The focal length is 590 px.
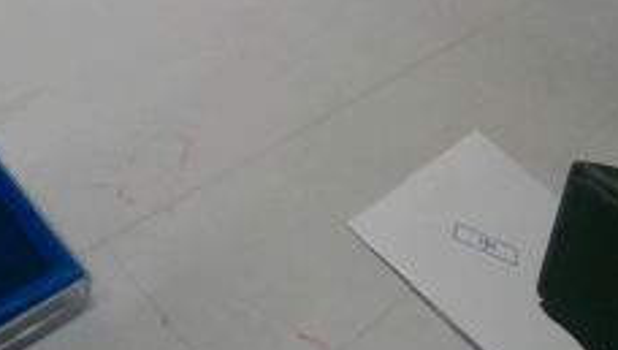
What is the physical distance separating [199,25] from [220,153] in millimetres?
94

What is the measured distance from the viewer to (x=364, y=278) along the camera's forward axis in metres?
0.250

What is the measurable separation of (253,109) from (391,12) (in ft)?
0.442

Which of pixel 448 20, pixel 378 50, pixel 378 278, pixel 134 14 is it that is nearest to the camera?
pixel 378 278

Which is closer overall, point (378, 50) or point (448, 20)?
point (378, 50)

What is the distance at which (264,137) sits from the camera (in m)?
0.287

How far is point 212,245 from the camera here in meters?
0.239

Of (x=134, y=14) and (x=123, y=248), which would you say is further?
(x=134, y=14)

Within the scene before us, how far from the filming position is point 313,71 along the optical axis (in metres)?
0.329

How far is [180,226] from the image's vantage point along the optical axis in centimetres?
24.1

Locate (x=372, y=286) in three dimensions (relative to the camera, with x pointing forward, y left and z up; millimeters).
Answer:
(248, -26, -46)

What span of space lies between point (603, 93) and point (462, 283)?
0.191 metres

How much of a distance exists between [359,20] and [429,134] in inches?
3.67

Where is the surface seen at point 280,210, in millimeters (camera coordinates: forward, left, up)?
(261, 13, -16)

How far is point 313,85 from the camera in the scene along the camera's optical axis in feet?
1.055

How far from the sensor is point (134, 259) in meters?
0.224

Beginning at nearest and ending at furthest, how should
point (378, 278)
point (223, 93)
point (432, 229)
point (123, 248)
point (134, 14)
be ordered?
point (123, 248) < point (378, 278) < point (432, 229) < point (223, 93) < point (134, 14)

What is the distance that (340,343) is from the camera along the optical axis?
0.744 feet

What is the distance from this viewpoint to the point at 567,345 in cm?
25.8

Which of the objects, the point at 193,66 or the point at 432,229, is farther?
the point at 193,66

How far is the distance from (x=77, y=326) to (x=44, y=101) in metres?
0.117

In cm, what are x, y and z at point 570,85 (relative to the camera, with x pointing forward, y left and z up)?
(38.6, -15.3, 5.2)

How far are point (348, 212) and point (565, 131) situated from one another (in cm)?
15.2
